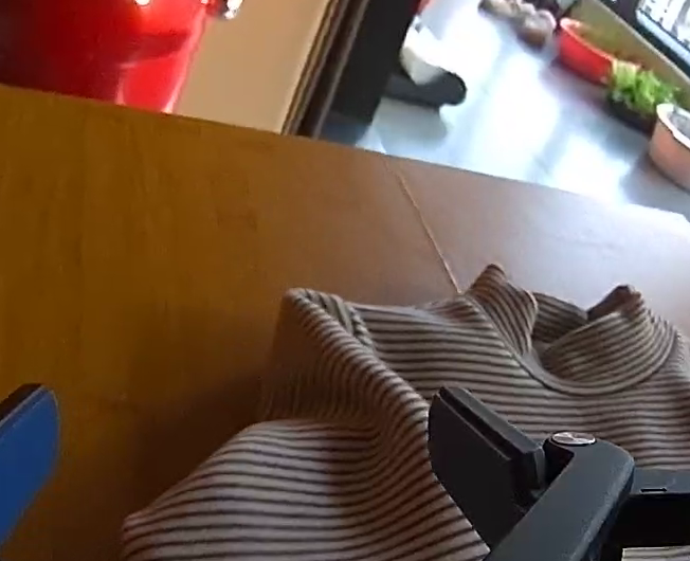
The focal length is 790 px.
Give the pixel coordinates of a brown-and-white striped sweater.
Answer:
[377, 435]

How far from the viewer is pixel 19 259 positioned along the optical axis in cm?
29.3

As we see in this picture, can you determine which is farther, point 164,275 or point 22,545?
point 164,275

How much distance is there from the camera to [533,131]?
2134mm

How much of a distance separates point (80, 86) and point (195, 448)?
1.302 feet

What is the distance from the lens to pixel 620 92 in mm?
2491

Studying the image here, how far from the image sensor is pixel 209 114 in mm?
927

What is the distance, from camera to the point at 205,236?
349 mm

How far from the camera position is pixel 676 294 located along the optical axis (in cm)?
48.0

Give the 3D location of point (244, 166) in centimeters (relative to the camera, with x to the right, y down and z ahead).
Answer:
(-5.2, -5.9, 40.6)

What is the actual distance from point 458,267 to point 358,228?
5.6 cm

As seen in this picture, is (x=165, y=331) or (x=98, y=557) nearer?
(x=98, y=557)

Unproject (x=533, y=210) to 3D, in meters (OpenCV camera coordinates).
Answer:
(0.120, -0.043, 0.493)

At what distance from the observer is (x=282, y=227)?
37.7 centimetres

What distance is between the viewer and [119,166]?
365mm

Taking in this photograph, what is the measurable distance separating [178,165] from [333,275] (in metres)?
0.096

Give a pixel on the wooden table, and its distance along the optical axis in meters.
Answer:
[69,241], 0.312 meters

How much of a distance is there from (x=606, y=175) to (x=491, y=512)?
83.33 inches

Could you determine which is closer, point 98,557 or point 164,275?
point 98,557
